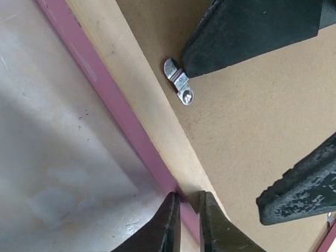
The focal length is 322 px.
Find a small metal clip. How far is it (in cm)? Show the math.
Location: (179, 80)
Endpoints: (166, 60), (191, 101)
Apparent size = √((191 − 166)² + (101 − 60)²) = 48 px
True size ≈ 2.3 cm
Depth = focal length × true size / apparent size = 322 × 2.3 / 48 = 15.4 cm
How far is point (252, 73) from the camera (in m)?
0.177
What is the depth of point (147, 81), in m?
0.115
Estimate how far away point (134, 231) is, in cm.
15.4
